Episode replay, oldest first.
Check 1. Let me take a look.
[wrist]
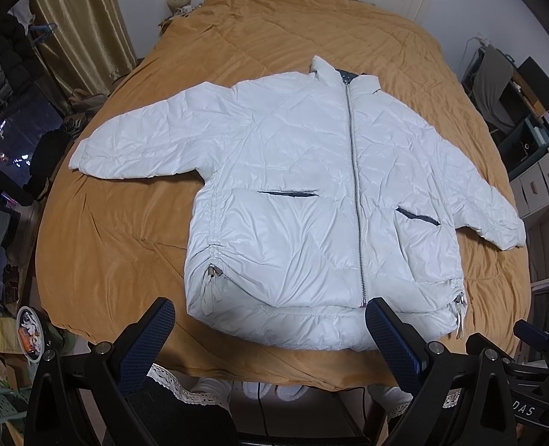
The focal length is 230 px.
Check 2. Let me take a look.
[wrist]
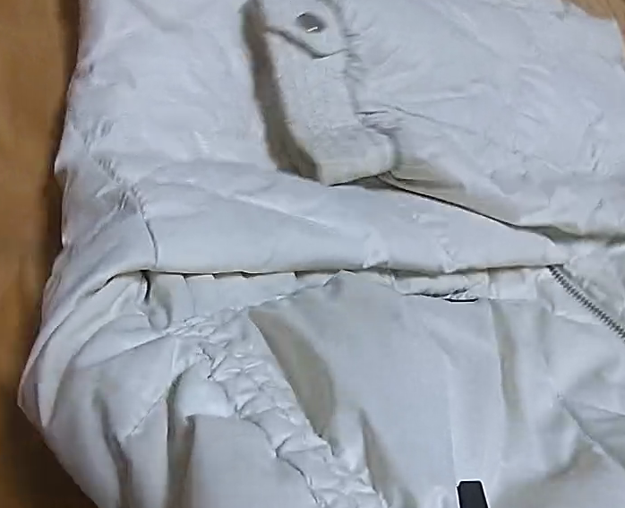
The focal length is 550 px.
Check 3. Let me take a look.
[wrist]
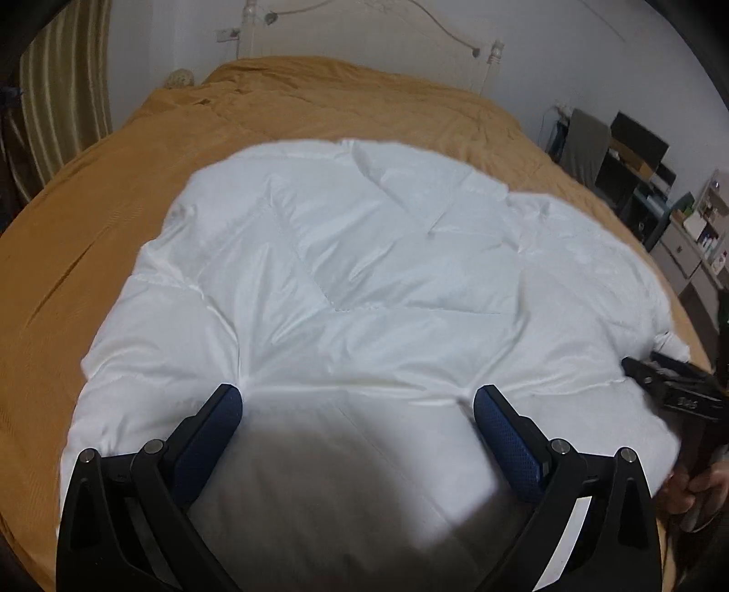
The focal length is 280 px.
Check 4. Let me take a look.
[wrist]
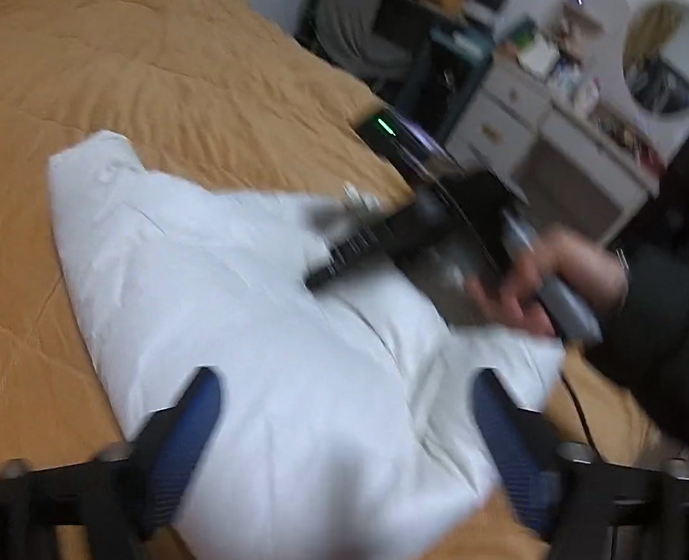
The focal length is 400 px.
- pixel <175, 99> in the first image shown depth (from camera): 42.8 cm
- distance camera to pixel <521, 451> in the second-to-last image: 6.8 cm
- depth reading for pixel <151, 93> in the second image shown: 20.7 cm
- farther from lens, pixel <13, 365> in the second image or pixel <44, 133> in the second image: pixel <44, 133> in the second image
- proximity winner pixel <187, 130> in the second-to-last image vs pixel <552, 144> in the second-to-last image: pixel <187, 130> in the second-to-last image
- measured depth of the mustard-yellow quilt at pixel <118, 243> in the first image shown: 35.4 cm
